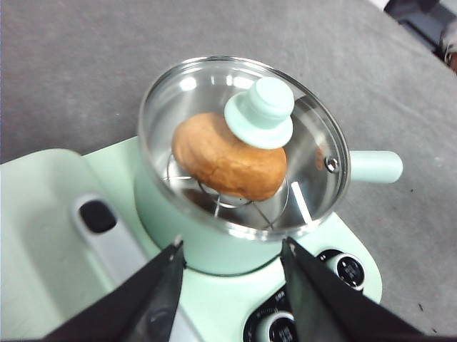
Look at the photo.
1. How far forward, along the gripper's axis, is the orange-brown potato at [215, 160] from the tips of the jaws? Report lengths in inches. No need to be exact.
5 inches
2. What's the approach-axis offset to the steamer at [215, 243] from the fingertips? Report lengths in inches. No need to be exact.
3 inches
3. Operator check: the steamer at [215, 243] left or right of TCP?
Left
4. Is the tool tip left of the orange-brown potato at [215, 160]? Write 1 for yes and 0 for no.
0
